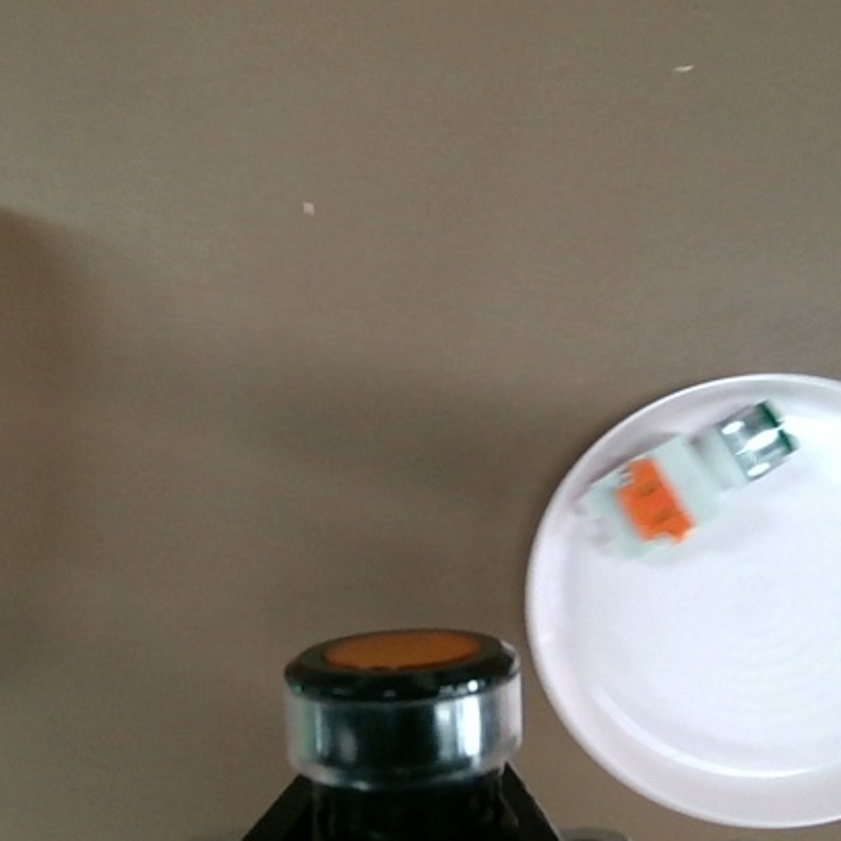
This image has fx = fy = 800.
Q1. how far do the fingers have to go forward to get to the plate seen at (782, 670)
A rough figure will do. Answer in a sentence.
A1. Looking down the gripper's axis, the fingertips are behind the plate seen at (782, 670) by 17cm.

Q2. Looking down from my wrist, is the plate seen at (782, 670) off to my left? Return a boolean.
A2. false

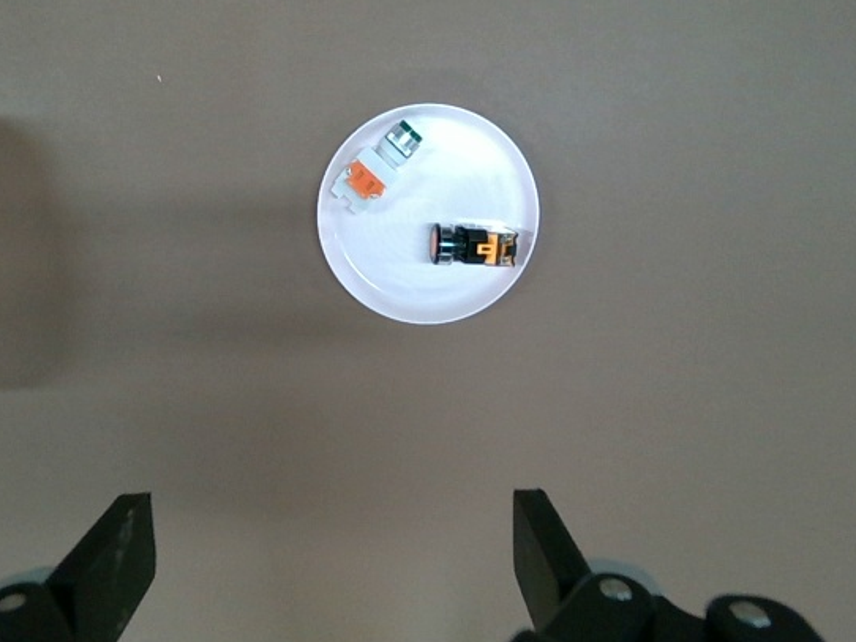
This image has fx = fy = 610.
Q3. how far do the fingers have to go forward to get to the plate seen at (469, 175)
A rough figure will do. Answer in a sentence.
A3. Looking down the gripper's axis, the fingertips are behind the plate seen at (469, 175) by 37cm.

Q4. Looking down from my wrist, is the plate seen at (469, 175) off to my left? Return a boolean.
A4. false

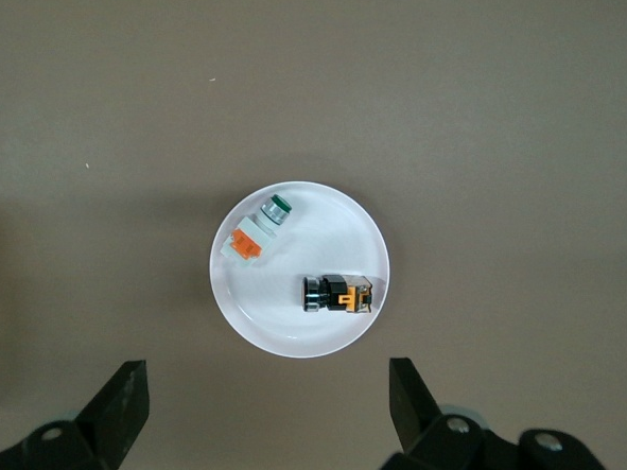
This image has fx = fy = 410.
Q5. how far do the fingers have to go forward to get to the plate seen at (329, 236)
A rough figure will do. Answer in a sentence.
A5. Looking down the gripper's axis, the fingertips are behind the plate by 27cm.

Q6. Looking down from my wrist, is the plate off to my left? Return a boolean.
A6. false

